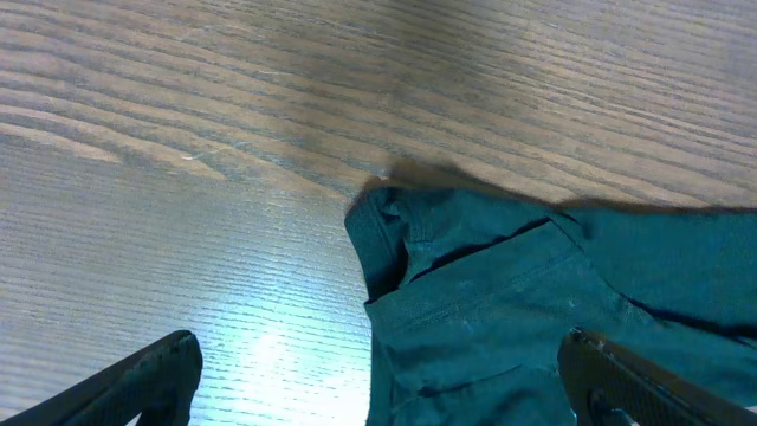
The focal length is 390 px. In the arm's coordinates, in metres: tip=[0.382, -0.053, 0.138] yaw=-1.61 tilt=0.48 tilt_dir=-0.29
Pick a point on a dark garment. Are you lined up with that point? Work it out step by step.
Dark garment: at (495, 271)
Where the gripper would land: (349, 267)
Error right in the image ≈ 0.085 m
Error up in the image ≈ 0.000 m
Image right, in the arm's axes = (cos(yaw), sin(yaw)) = (cos(-1.61), sin(-1.61)) = (-0.039, -0.999)
Image up, in the arm's axes = (-sin(yaw), cos(yaw)) = (0.999, -0.039)
Move = error right · image right + error up · image up = 0.085 · (-0.039, -0.999) + 0.000 · (0.999, -0.039) = (-0.003, -0.085) m
New position = tip + move = (0.382, -0.053) + (-0.003, -0.085) = (0.379, -0.138) m
Distance to move = √((-0.003)² + (-0.085)²) = 0.085 m
Lined up (within 0.02 m)? 0.085 ≥ 0.02, so no
